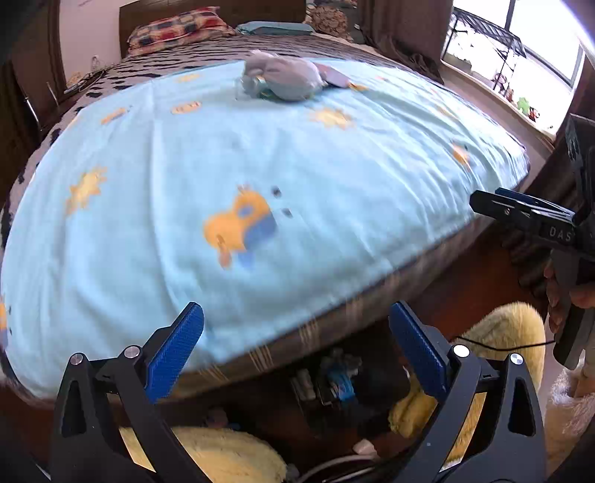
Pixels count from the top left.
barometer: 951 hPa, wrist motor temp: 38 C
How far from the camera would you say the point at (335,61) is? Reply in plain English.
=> The point at (335,61) sits 19.2 in from the camera.
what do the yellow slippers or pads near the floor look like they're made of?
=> Fluffy, plush fabric
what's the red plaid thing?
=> It looks like a pillow with a red plaid cover.
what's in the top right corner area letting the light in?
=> It's a window with a dark frame.
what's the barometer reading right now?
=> The barometer reads 951 hPa.
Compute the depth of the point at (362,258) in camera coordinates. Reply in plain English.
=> Looking through the camera, the point at (362,258) is about 6.0 in away.
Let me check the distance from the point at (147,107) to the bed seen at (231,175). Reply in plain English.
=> The vector from the point at (147,107) to the bed seen at (231,175) has a length of 10.0 in.
